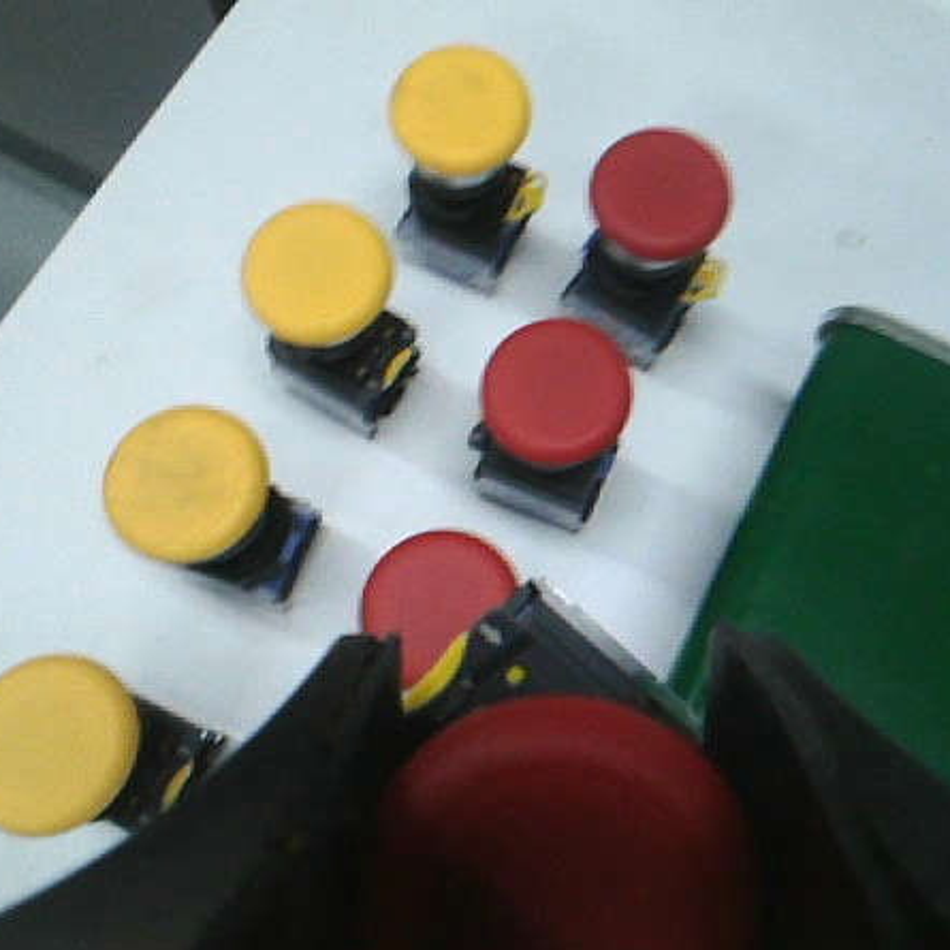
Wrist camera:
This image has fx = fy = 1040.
### What's the red button at x=660, y=182's width? (Unit: millimetres) A rough figure will do. Just the number.
36

### Out of the red button at x=660, y=182 and the yellow button at x=52, y=731, which is closer in?
yellow button

### How far is the red button at x=660, y=182 to the yellow button at x=52, y=731? (Unit: millimetres) A rough figure will do. Just the number.
196

